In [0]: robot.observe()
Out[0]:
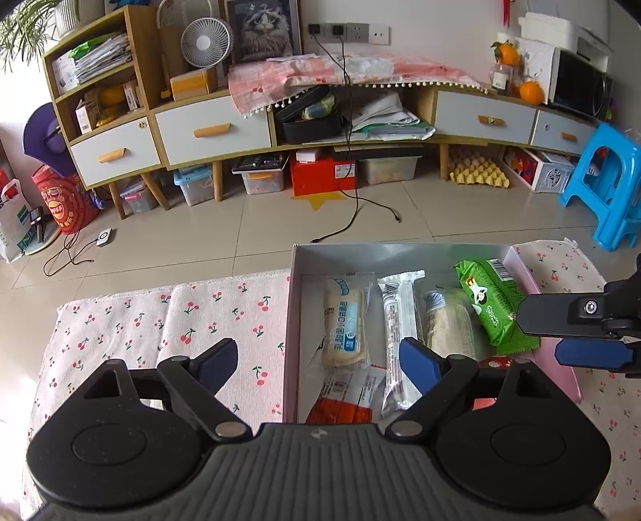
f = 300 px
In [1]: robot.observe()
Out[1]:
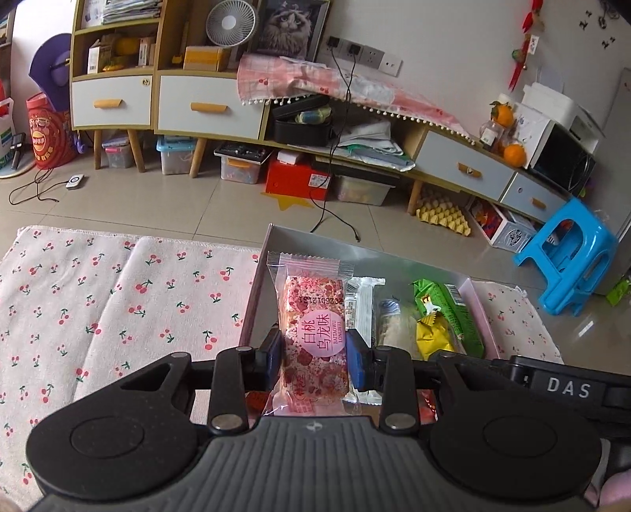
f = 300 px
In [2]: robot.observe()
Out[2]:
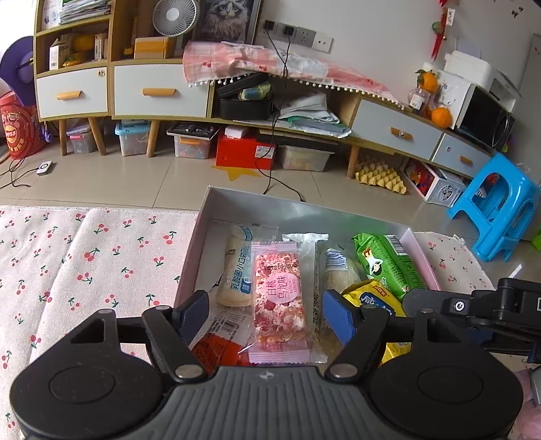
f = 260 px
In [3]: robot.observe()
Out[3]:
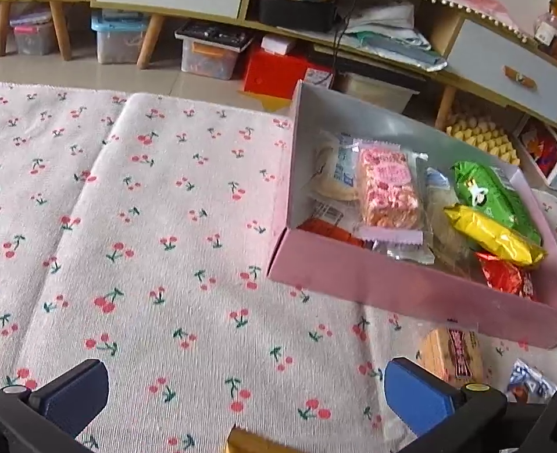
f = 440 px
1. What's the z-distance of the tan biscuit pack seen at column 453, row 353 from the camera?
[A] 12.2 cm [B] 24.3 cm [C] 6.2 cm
B
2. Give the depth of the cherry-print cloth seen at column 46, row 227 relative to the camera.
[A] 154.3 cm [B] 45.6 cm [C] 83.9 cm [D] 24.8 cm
D
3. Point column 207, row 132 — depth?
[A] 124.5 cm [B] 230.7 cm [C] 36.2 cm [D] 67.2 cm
C
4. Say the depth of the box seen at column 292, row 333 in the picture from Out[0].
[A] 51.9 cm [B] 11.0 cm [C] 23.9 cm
C
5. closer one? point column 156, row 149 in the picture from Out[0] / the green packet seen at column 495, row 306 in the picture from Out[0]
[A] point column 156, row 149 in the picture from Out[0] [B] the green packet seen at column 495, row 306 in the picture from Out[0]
B
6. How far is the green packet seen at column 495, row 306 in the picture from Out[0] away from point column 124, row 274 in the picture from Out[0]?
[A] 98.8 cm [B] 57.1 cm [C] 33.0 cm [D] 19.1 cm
A
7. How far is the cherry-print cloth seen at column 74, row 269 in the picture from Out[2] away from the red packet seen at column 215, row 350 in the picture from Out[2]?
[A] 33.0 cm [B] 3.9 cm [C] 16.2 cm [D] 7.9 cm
C
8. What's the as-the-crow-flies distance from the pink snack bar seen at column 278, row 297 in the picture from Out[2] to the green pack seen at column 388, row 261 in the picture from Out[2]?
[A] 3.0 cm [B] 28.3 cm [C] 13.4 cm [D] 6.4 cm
C
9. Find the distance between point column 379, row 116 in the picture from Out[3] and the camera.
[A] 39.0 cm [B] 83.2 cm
A
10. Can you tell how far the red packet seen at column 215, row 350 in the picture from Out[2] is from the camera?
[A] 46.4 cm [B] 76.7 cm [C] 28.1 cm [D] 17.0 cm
D
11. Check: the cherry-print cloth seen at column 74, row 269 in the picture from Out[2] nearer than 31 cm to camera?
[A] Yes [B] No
A
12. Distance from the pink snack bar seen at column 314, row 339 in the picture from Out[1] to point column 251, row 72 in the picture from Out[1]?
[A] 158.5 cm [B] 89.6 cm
B
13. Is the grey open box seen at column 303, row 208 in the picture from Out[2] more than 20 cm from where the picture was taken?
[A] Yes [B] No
A
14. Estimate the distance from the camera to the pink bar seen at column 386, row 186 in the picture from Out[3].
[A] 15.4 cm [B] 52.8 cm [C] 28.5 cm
C
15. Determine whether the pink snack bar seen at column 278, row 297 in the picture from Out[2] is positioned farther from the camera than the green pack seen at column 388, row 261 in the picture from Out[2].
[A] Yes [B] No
B
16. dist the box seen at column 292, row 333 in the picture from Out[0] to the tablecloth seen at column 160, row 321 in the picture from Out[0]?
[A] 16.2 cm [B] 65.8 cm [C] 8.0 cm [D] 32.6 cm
A
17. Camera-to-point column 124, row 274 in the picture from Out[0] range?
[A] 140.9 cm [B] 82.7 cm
B
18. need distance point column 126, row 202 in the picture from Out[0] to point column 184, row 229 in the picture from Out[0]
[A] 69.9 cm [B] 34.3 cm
B
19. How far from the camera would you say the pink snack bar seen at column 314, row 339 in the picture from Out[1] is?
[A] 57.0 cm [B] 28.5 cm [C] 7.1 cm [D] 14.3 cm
D
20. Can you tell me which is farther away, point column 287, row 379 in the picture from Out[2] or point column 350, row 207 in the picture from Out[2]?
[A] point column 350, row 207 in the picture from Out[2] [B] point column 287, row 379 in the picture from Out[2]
A
